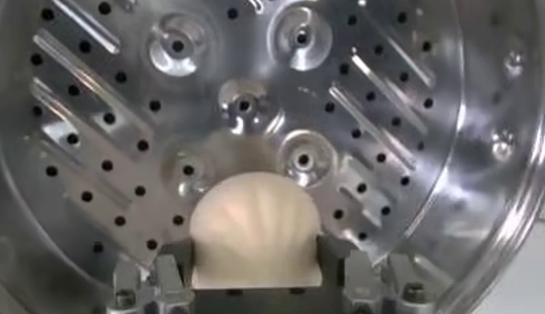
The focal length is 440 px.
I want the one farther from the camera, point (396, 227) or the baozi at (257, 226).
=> point (396, 227)
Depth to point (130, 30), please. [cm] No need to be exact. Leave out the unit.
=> 24
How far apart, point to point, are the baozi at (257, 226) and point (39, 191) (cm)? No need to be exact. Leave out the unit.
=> 13
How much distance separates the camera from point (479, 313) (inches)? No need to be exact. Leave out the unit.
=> 21
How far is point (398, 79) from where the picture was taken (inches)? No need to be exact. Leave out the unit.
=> 11
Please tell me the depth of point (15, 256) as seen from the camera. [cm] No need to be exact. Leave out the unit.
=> 22
